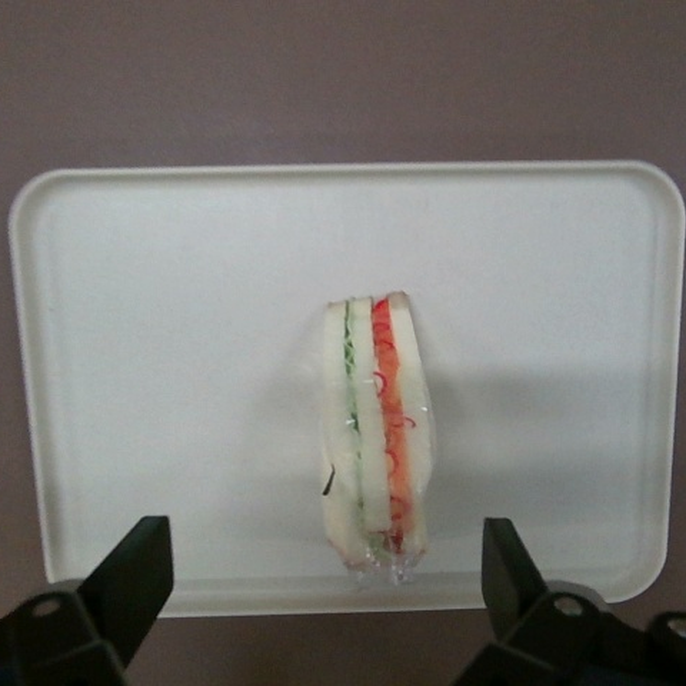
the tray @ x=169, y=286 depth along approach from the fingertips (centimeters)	16.6
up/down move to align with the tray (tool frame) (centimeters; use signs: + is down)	-6.2
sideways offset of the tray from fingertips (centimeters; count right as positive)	-10.3
